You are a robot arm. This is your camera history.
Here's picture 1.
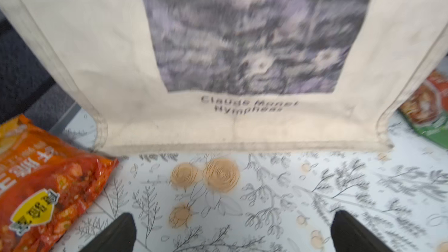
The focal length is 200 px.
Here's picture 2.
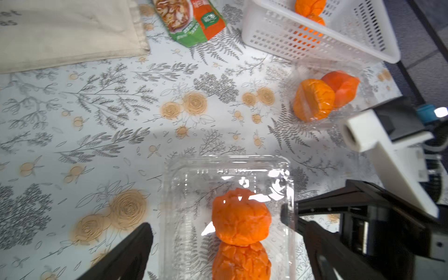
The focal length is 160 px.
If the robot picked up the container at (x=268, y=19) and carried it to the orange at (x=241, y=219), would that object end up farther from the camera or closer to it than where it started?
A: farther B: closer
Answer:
B: closer
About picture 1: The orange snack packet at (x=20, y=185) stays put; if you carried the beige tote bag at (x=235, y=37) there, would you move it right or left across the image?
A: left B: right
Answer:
A: left
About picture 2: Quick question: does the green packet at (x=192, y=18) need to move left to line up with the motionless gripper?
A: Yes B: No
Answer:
B: No
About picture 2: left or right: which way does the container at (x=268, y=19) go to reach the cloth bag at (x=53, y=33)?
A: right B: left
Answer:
B: left
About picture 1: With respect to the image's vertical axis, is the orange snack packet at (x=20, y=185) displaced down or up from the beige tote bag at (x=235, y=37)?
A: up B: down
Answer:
B: down
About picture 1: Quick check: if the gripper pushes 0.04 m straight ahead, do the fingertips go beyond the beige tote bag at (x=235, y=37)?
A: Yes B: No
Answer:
B: No
